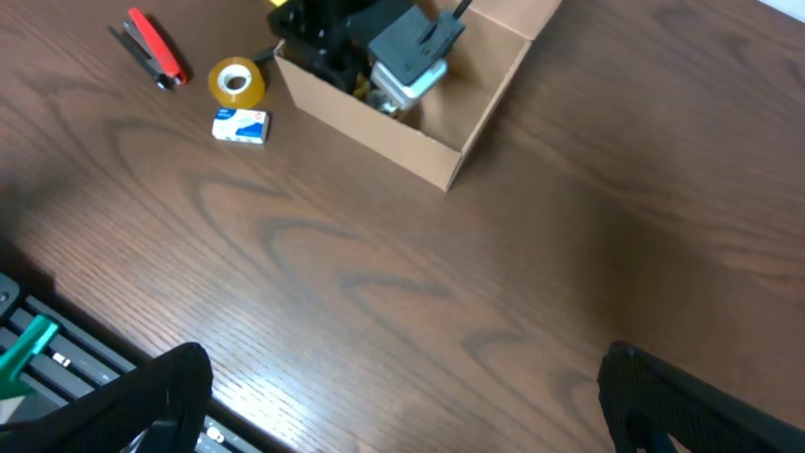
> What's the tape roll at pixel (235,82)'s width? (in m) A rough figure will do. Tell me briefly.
The tape roll at pixel (235,82) is roughly 0.06 m across.
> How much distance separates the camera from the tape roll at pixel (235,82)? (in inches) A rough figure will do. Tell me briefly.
The distance from the camera to the tape roll at pixel (235,82) is 18 in.
